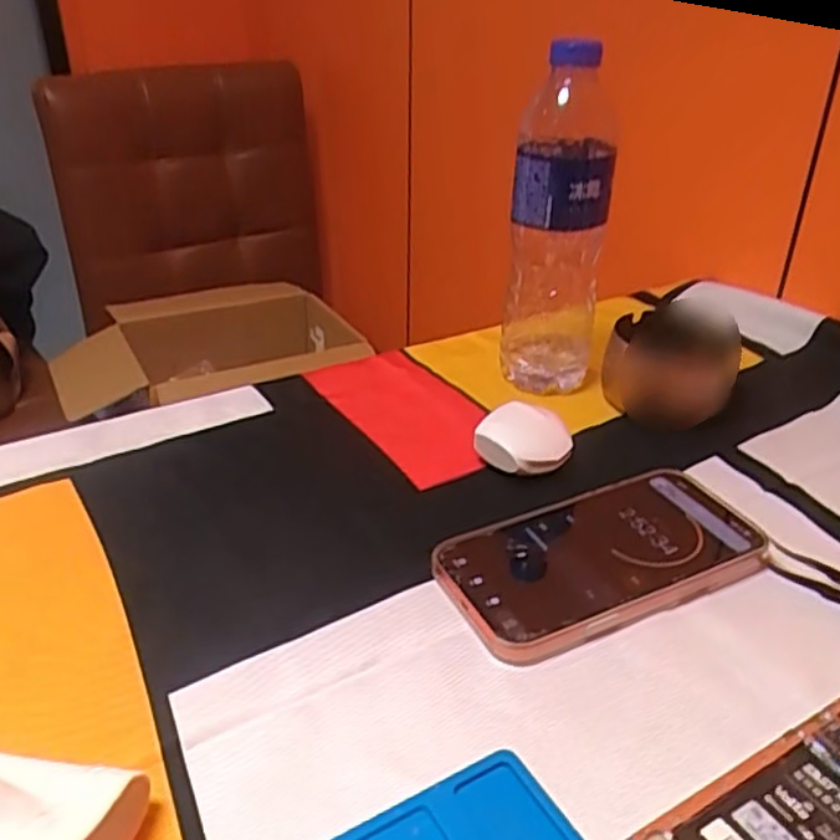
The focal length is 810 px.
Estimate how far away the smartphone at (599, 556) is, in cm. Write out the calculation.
Edge pixels: (459, 612), (742, 516)
True span across the line of sight ~ 15.4 cm
Span in the image = sqrt((742 - 459)**2 + (612 - 516)**2) = 299 px
Distance = focal length * true span / span in the image = 810 * 15.4 / 299 = 41.7 cm
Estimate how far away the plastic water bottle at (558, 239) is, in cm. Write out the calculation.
Edge pixels: (581, 38), (535, 395)
True span across the line of sight ~ 24.1 cm
Span in the image = sqrt((581 - 535)**2 + (395 - 38)**2) = 360 px
Distance = focal length * true span / span in the image = 810 * 24.1 / 360 = 54.2 cm
